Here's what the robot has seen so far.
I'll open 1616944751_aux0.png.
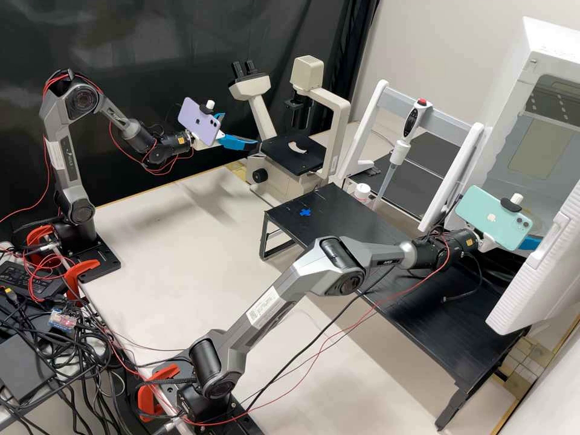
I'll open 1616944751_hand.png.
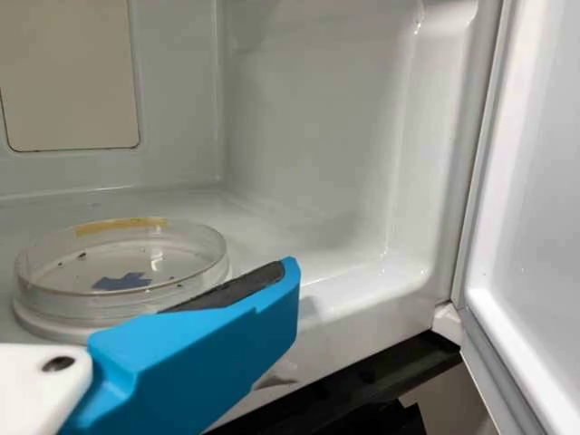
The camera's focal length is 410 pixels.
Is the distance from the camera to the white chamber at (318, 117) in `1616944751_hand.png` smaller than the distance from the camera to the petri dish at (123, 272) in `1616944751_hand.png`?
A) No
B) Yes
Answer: A)
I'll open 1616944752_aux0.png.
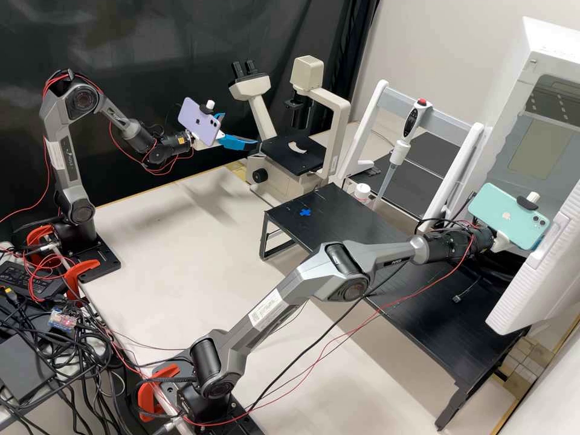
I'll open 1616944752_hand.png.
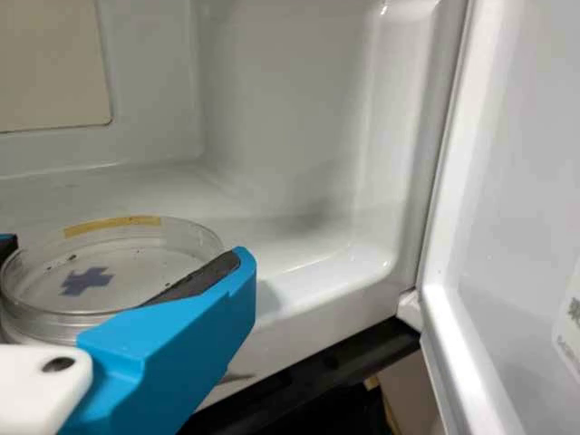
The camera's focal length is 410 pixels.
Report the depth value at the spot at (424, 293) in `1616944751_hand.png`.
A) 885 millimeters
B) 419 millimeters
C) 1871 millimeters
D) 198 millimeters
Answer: D)
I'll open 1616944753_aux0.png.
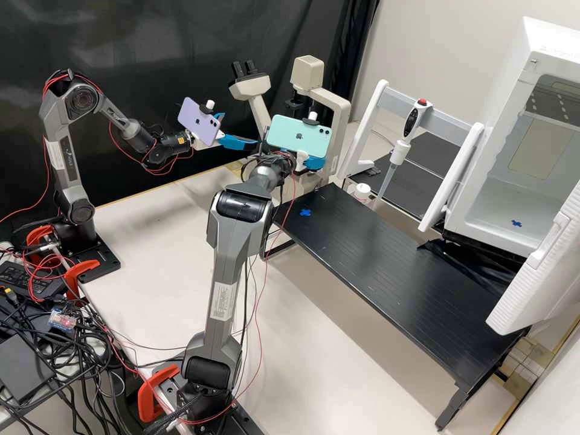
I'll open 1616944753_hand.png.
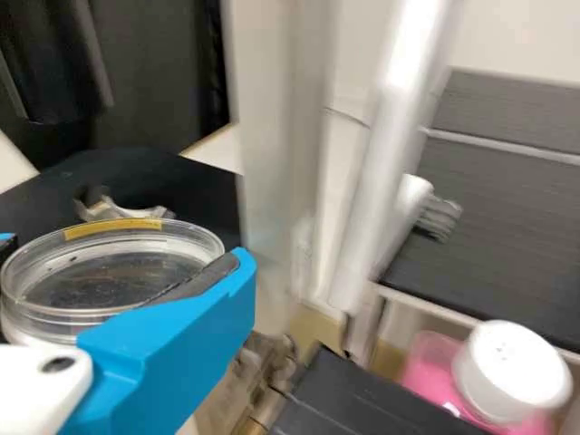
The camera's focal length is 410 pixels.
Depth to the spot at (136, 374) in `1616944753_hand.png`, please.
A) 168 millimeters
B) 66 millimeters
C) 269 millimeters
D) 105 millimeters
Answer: B)
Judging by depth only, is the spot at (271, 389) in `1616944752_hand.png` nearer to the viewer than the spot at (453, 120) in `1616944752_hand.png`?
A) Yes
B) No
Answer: B)
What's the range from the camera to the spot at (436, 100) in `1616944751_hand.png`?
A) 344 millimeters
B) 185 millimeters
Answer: B)
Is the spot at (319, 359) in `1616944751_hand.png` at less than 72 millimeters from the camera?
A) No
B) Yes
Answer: A)
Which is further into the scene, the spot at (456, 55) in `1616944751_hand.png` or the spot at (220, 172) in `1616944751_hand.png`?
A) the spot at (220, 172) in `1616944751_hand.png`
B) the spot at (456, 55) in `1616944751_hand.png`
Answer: A)
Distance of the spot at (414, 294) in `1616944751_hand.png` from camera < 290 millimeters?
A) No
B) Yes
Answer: B)
